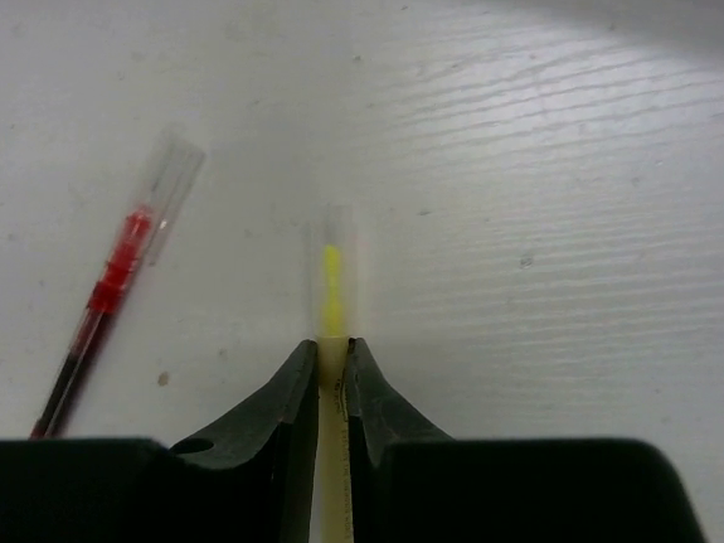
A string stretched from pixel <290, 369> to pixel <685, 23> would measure 14.6 cm.
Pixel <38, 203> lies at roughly 17.8 cm from the camera.
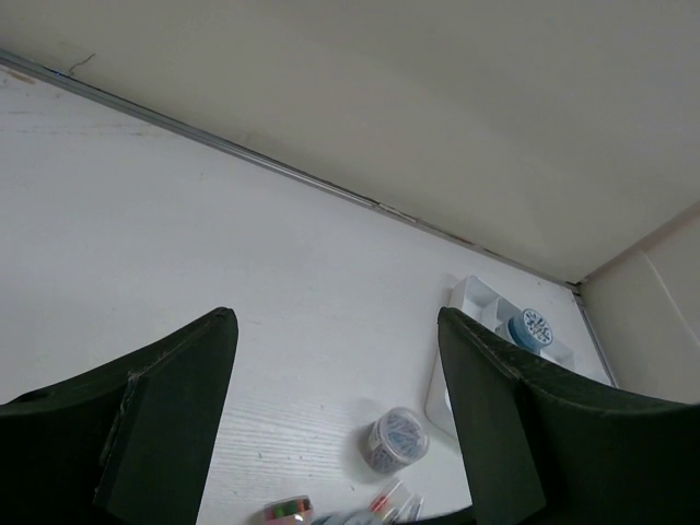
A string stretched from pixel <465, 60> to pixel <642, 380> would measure 69.7 cm.
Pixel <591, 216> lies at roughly 82.4 cm from the camera.
